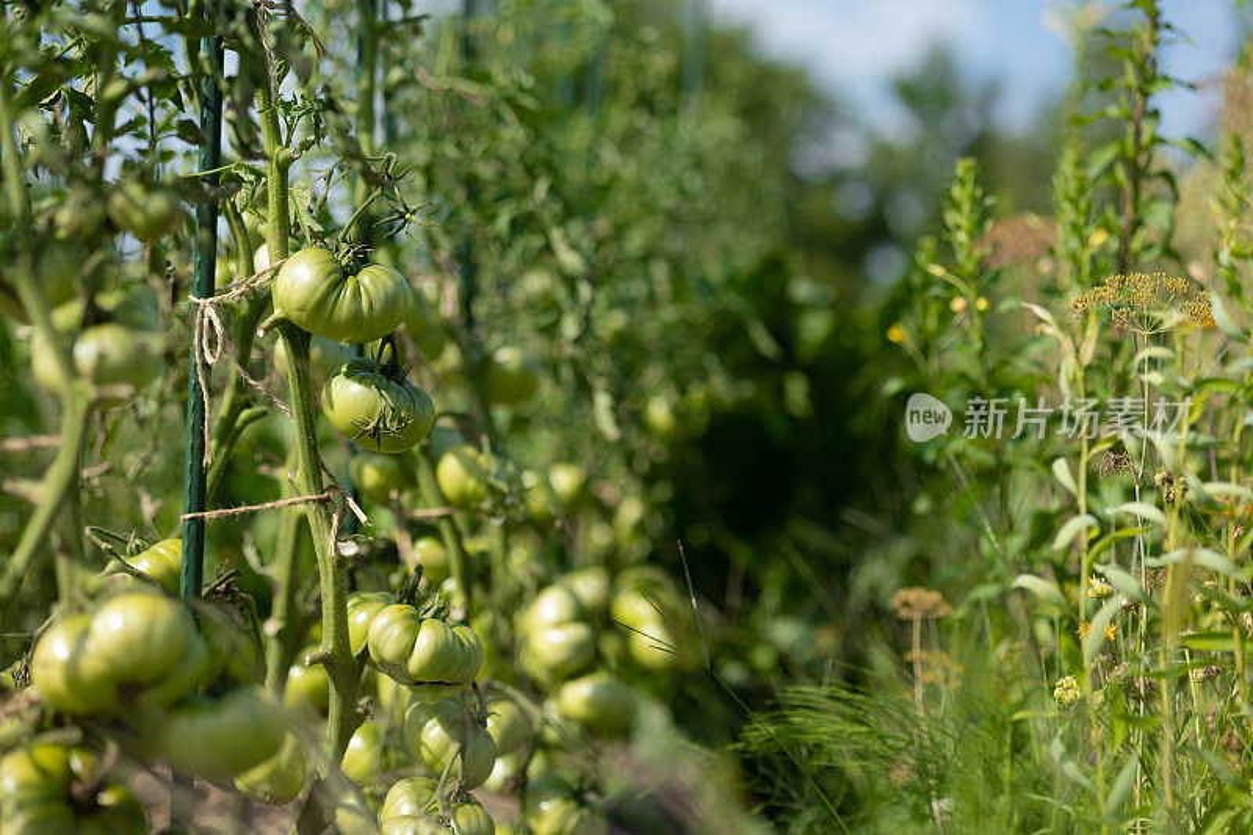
Q: Need depth of the green tomato at (121, 655) from the camera.
(a) 21 centimetres
(b) 62 centimetres
(c) 106 centimetres
(d) 36 centimetres
A: (b) 62 centimetres
Q: Which of the yellow flower cluster at (1145, 301) or the unripe tomato on vine at (340, 296) is the shorter distance from the camera?
(a) the yellow flower cluster
(b) the unripe tomato on vine
A: (b) the unripe tomato on vine
Q: From this vantage point, how far off is the tall green stalk at (309, 459)?
(a) 79 centimetres
(b) 147 centimetres
A: (a) 79 centimetres
Q: Which is further into the scene, the spot at pixel (85, 359) or the spot at pixel (393, 431)?
(a) the spot at pixel (85, 359)
(b) the spot at pixel (393, 431)
A: (b) the spot at pixel (393, 431)
Q: please estimate depth for the spot at pixel (436, 472)
(a) 166 centimetres
(b) 111 centimetres
A: (b) 111 centimetres
Q: Can you tell if the spot at pixel (88, 296) is more than 30 centimetres away from the camera?
(a) Yes
(b) No
A: (a) Yes
